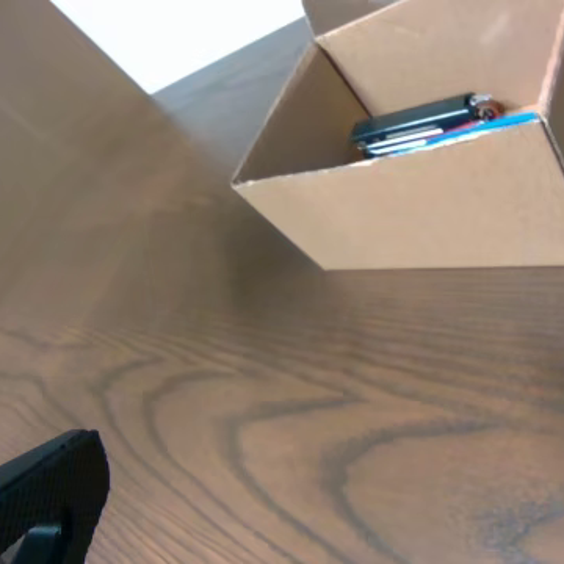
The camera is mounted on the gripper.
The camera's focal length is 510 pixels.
> Is the box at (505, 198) left or right of the gripper, and by how much?
Options: right: 72 millimetres | left: 72 millimetres
right: 72 millimetres
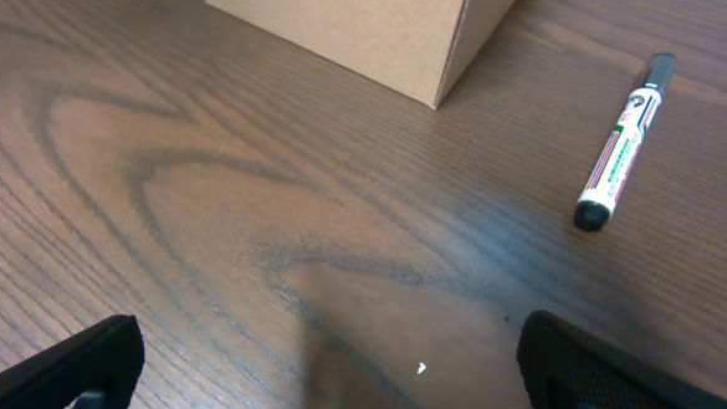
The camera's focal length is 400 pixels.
> Is the marker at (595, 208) left or right of the gripper, and by how much?
Options: left: 129 millimetres | right: 129 millimetres
right: 129 millimetres
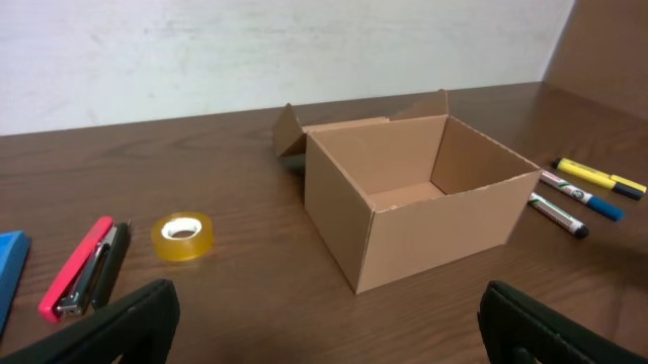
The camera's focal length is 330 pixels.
> Is the yellow tape roll left or right of the gripper, and by how much?
Options: right: 141 millimetres | left: 141 millimetres
left: 141 millimetres
